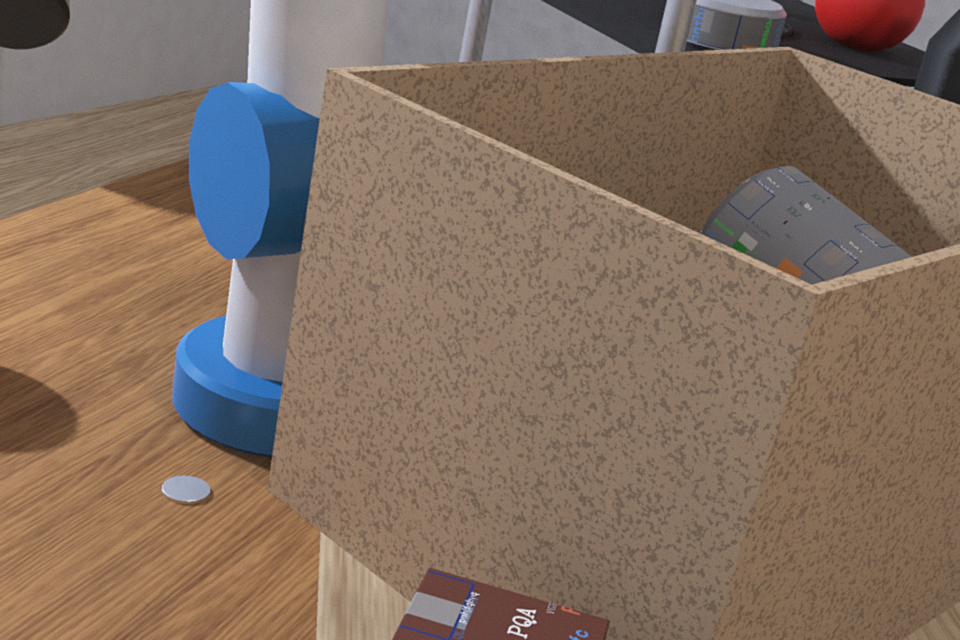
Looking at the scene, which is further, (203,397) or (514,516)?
(203,397)

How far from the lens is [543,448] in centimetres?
56.0

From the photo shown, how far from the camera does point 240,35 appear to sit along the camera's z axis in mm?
4462

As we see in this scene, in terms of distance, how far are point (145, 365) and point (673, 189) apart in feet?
1.090

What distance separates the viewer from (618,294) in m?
0.519

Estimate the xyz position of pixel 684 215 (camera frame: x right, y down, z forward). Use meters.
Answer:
(0.128, -0.065, 0.863)

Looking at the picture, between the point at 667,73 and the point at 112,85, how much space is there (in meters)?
3.487

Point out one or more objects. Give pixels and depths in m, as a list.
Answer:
- coin (186,489): 0.684 m

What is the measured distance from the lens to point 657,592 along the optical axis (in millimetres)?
530

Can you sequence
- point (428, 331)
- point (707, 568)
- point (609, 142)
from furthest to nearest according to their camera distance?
point (609, 142)
point (428, 331)
point (707, 568)

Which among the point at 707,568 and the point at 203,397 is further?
the point at 203,397

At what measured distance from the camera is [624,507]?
0.534 meters

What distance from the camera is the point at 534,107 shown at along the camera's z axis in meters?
0.717

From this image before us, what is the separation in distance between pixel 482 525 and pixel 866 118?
1.325 feet

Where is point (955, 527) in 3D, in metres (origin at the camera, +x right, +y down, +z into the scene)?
(0.230, 0.101, 0.669)

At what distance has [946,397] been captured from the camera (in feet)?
1.923

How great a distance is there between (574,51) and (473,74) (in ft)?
11.924

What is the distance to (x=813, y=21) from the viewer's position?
1.180 meters
